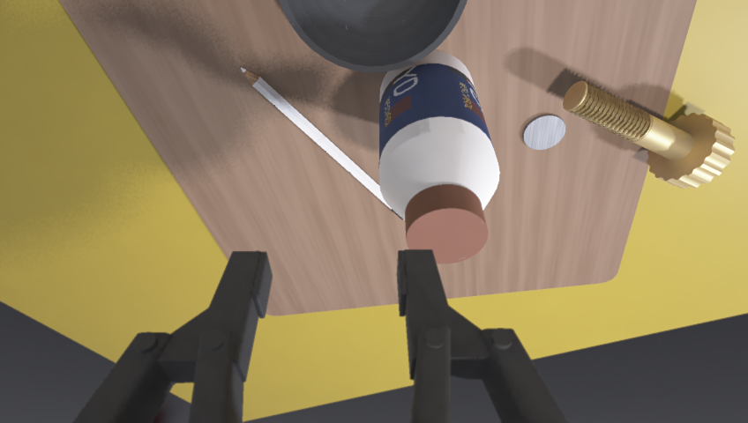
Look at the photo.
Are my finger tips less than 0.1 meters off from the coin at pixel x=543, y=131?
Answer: no
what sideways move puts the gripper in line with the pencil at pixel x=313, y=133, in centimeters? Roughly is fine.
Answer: Best guess: 2 centimeters left.
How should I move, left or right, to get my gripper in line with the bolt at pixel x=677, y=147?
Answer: For the bolt at pixel x=677, y=147, it's right.
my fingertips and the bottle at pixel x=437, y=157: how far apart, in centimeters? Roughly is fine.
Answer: Around 6 centimeters, I'd say.
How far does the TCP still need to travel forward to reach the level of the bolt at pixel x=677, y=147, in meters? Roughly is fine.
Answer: 0.10 meters.
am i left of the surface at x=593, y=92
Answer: yes
